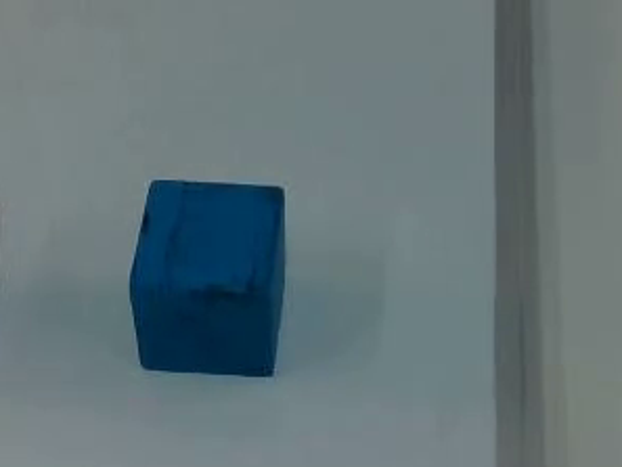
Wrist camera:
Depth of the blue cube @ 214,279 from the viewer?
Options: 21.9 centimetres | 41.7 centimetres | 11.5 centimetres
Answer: 41.7 centimetres
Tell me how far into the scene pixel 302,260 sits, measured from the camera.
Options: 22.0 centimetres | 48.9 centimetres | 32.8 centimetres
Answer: 48.9 centimetres
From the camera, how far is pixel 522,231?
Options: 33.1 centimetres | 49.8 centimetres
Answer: 49.8 centimetres
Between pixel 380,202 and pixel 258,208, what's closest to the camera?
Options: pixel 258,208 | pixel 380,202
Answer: pixel 258,208
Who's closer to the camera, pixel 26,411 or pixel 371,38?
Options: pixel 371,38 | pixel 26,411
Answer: pixel 26,411
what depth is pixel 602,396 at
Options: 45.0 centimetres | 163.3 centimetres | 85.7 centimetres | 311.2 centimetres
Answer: 45.0 centimetres
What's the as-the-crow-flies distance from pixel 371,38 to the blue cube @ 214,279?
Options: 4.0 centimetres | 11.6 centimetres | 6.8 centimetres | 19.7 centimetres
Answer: 19.7 centimetres
